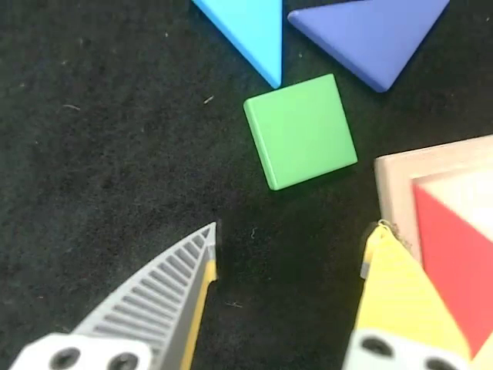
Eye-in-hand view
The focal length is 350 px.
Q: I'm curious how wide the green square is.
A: 35 mm
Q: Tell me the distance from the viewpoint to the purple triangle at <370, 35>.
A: 131 mm
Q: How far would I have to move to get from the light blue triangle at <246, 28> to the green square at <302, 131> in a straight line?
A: 42 mm
